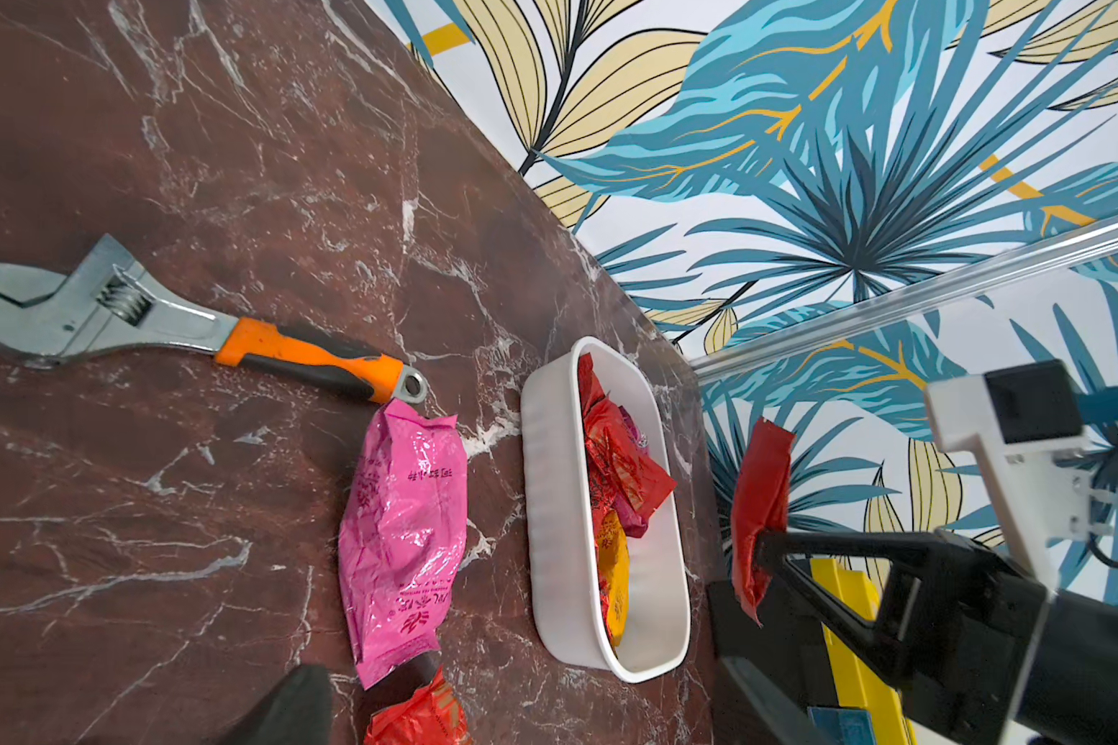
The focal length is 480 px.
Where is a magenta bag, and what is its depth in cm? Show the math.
Pixel: (403, 530)
Edge pixels: (340, 533), (460, 563)
Apparent size = √((460 - 340)² + (563 - 533)²) = 124 px
Physical size ≈ 6.3 cm
Depth = focal length · physical size / apparent size = 480 · 6.3 / 124 = 24.4 cm
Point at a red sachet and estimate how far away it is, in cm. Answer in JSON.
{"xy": [762, 482], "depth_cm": 28.1}
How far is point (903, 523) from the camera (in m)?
0.67
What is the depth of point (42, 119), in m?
0.20
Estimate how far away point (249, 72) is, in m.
0.28
